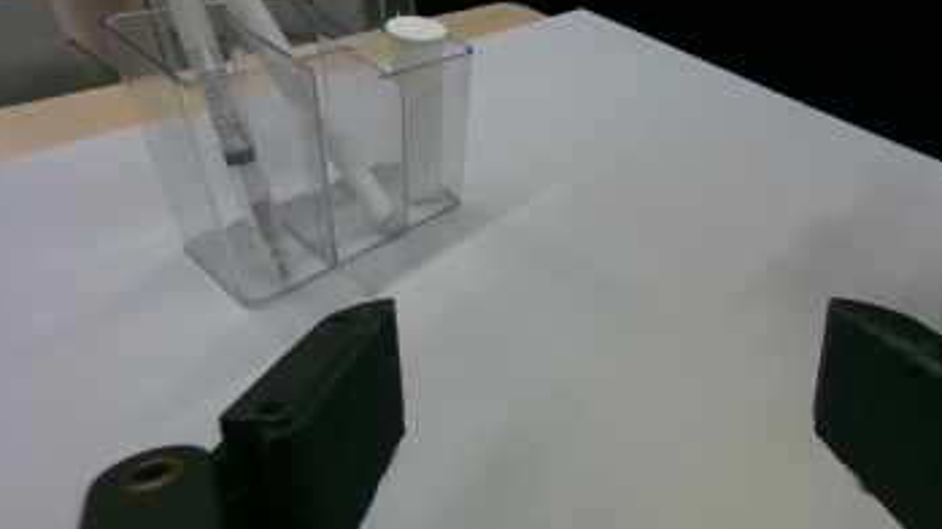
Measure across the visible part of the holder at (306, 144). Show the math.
Real size ~ 13.8 cm
Edge pixels: (158, 170), (472, 54)
Apparent size = sqrt((472 - 158)**2 + (170 - 54)**2) = 335 px
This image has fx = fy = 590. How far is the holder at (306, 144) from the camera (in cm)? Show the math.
Depth = focal length * real size / apparent size = 590 * 13.8 / 335 = 24.3 cm
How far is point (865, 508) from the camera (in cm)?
22.5
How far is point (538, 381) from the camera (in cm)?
24.5
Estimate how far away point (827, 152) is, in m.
0.445
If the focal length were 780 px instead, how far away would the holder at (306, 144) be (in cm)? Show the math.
Depth = focal length * real size / apparent size = 780 * 13.8 / 335 = 32.1 cm
